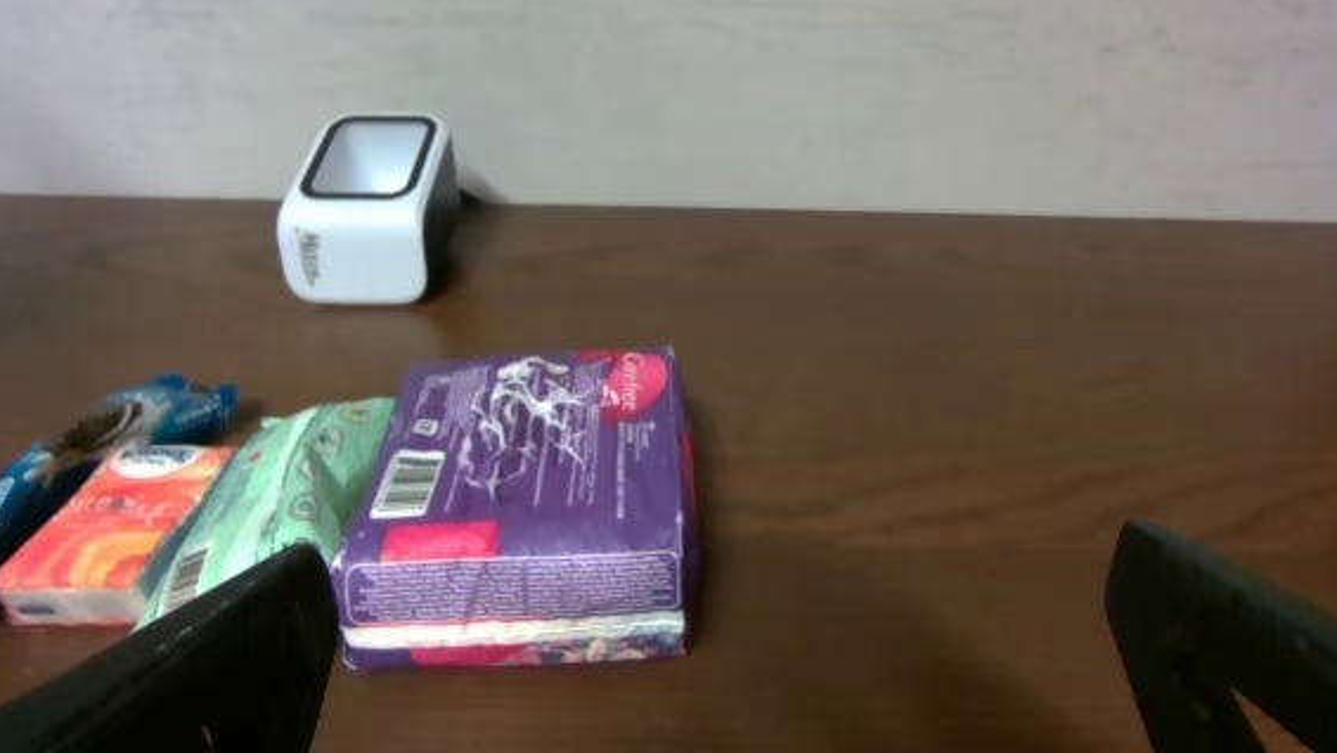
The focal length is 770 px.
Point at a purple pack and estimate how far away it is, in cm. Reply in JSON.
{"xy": [514, 562], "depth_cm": 24.2}
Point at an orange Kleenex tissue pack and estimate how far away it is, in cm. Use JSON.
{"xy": [79, 578], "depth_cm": 26.5}
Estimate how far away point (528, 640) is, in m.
0.254
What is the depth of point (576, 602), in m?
0.249
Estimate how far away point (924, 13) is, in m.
0.528
